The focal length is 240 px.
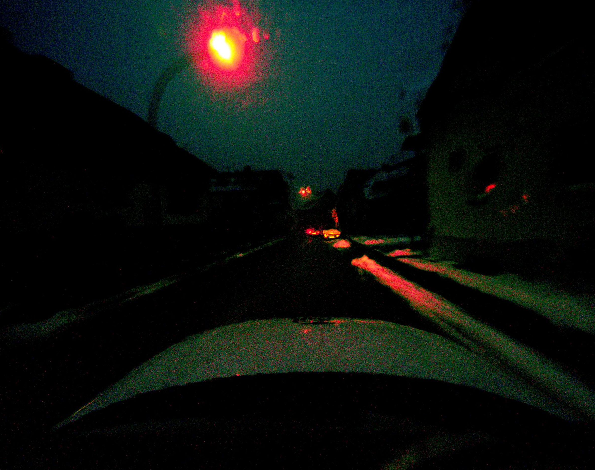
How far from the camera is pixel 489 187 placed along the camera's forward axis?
6.61 meters

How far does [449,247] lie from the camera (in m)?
8.08

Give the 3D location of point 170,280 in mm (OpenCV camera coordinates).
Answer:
(-3564, 1253, 6973)

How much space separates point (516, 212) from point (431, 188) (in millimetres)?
3224

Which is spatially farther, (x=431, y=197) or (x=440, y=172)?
(x=431, y=197)

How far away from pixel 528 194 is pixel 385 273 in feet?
12.6

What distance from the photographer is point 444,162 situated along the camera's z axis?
25.9 feet

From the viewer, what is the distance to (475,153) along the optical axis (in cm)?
675

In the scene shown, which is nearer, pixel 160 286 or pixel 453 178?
pixel 160 286

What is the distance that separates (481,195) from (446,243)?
2018mm

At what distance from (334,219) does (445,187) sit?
39722 mm

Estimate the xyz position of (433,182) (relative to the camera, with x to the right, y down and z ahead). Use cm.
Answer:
(498, -193, 855)

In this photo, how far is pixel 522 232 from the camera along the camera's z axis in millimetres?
5622

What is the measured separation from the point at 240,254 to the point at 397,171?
20.5m

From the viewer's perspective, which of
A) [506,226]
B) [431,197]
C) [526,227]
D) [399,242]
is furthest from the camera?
[399,242]

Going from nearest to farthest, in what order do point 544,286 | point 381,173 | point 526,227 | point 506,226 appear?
point 544,286
point 526,227
point 506,226
point 381,173

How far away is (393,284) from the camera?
5801mm

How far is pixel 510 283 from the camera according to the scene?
4.82 metres

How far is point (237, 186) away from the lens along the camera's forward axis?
36074 millimetres

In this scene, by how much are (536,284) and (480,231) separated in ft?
7.70

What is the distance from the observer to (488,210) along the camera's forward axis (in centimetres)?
646

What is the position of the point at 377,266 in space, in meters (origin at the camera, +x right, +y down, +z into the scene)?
(2.69, 1.03, 8.08)

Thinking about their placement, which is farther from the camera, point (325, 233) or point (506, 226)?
point (325, 233)
